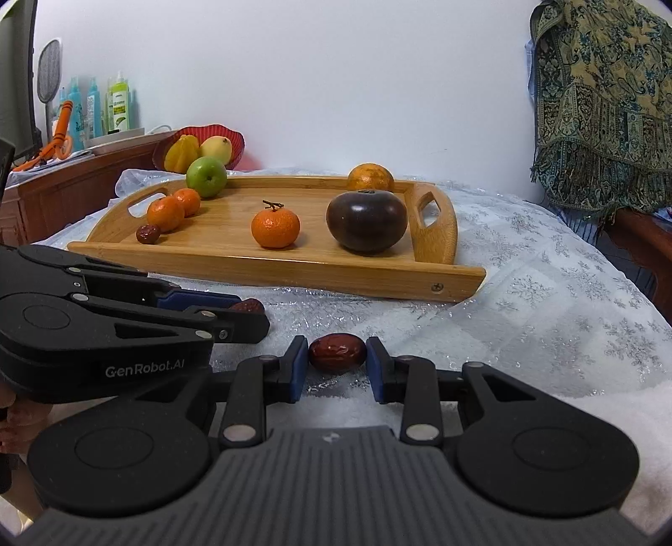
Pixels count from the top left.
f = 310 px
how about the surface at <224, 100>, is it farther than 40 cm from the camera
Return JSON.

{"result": true}

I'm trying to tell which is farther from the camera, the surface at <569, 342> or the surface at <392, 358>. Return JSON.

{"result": "surface at <569, 342>"}

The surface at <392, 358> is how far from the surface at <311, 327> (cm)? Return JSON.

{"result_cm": 8.8}

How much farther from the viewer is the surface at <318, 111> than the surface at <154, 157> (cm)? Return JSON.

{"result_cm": 9.7}

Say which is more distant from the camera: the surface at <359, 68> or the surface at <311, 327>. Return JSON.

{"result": "surface at <359, 68>"}

